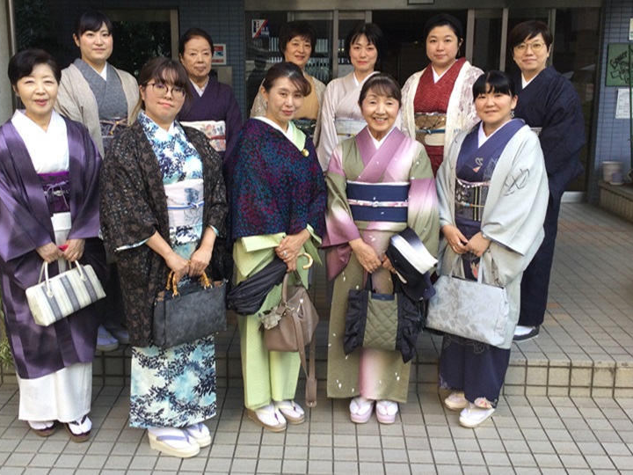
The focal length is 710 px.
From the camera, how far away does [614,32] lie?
29.7 ft

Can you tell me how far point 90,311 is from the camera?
3.79 m

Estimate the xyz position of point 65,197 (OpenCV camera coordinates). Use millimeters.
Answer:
(-1294, -206, 3624)

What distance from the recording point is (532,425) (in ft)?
13.2

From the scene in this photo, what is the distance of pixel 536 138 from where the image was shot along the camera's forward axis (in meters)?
3.81

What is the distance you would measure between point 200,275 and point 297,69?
3.82ft

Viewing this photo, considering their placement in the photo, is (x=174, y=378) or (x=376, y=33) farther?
(x=376, y=33)

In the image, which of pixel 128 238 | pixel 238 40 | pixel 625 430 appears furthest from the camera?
pixel 238 40

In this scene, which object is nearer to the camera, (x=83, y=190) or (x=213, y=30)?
(x=83, y=190)

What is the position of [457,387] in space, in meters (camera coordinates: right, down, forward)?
(0.81, 0.86, 4.15)

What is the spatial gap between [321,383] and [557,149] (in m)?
2.01

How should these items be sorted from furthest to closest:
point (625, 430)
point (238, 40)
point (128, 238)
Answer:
point (238, 40) > point (625, 430) > point (128, 238)

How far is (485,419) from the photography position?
13.3 feet

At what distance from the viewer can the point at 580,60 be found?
9.34m

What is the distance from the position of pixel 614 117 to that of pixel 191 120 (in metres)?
6.76

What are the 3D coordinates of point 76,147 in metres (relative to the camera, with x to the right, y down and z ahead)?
(-1.23, -0.46, 3.61)

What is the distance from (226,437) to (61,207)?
150 cm

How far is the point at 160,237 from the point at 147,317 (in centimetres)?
41

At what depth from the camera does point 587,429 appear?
398cm

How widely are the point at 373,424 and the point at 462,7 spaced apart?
21.8ft

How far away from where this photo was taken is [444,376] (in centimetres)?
415

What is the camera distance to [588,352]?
14.6 ft
